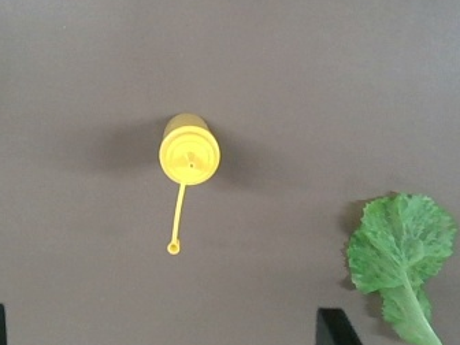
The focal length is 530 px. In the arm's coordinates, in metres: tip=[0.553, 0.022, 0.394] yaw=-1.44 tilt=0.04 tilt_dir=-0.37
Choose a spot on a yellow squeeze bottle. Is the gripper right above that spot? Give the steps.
Yellow squeeze bottle: at (189, 147)
Where the gripper would land: (177, 178)
Offset right in the image ~ 0.009 m
Offset up in the image ~ 0.025 m
Image right, in the arm's axes = (cos(yaw), sin(yaw)) = (cos(-1.44), sin(-1.44)) = (0.130, -0.991)
Image up, in the arm's axes = (-sin(yaw), cos(yaw)) = (0.991, 0.130)
Move = offset right * image right + offset up * image up = 0.009 * (0.130, -0.991) + 0.025 * (0.991, 0.130) = (0.026, -0.006) m
Target = tip + move = (0.553, 0.022) + (0.026, -0.006) = (0.579, 0.016) m
Distance to move = sqrt(0.026**2 + (-0.006)**2) = 0.027 m
Lined up (within 0.02 m)? 0.027 >= 0.02, so no
